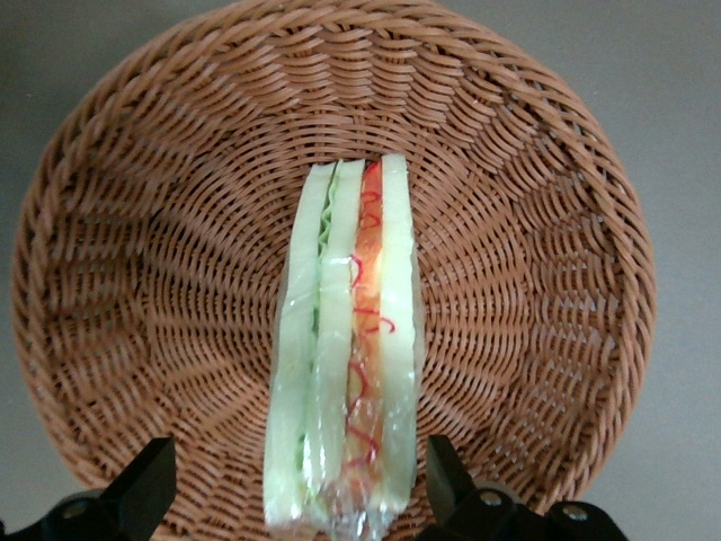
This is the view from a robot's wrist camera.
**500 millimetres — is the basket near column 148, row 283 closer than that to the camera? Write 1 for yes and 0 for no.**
1

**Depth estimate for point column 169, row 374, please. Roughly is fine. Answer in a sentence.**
The distance between the lens and point column 169, row 374 is 251 millimetres.

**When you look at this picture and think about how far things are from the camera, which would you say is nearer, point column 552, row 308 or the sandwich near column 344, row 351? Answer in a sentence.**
Between point column 552, row 308 and the sandwich near column 344, row 351, the one closer to the camera is the sandwich near column 344, row 351.

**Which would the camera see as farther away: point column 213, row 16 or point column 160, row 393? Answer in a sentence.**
Checking point column 213, row 16 against point column 160, row 393, the farther from the camera turns out to be point column 160, row 393.

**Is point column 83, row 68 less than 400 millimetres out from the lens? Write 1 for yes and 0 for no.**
1

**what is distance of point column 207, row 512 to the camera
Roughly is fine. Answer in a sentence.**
The distance between the lens and point column 207, row 512 is 239 millimetres.

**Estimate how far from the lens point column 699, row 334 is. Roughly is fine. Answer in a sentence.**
Point column 699, row 334 appears at a camera distance of 259 millimetres.

